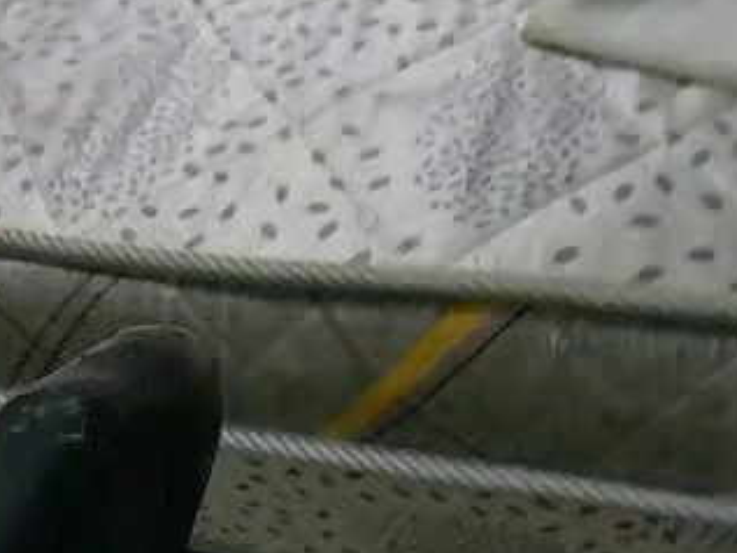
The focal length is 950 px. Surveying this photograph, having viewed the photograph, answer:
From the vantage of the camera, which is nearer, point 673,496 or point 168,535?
point 168,535

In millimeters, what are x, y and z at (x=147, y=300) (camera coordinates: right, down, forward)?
(-75, 9, 334)

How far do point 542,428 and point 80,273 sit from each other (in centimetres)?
17.1

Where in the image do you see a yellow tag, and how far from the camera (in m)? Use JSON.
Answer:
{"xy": [419, 361], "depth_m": 0.301}

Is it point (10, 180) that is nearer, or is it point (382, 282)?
point (382, 282)

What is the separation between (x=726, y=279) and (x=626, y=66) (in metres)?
0.104

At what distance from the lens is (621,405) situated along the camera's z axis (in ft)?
0.917

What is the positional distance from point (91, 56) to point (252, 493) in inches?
7.91

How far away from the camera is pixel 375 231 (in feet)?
1.029

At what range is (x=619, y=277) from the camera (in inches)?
10.85

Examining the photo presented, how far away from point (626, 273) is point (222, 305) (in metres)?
0.133

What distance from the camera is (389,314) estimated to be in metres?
0.300

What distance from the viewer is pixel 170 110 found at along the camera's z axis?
1.267 feet

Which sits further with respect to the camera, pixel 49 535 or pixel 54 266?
pixel 54 266

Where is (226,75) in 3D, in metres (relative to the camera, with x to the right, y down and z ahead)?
(-0.056, -0.081, 0.393)

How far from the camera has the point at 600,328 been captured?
275 millimetres

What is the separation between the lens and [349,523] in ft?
1.244

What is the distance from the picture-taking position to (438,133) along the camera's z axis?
33.7 cm
